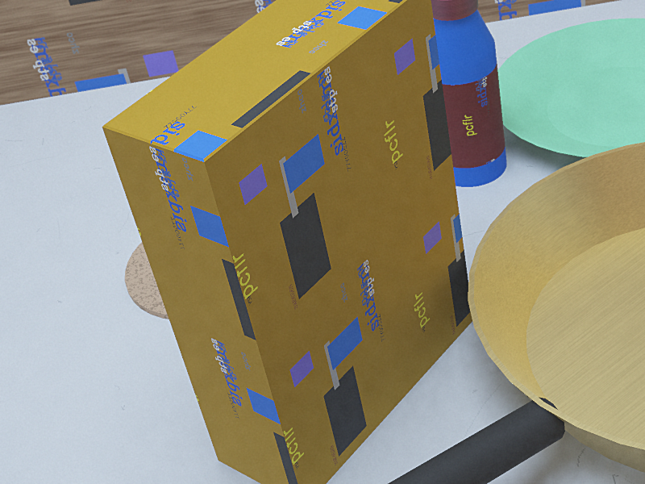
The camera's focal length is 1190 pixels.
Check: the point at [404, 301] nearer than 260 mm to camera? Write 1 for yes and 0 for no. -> 0
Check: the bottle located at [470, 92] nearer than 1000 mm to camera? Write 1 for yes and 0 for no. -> 1
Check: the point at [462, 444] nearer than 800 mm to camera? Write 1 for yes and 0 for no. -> 1
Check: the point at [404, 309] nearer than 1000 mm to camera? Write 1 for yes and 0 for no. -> 1
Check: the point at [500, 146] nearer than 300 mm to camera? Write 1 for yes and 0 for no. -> 0
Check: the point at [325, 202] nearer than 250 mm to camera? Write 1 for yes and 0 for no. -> 0
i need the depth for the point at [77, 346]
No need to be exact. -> about 702 mm
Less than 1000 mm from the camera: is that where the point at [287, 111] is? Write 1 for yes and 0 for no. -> 1
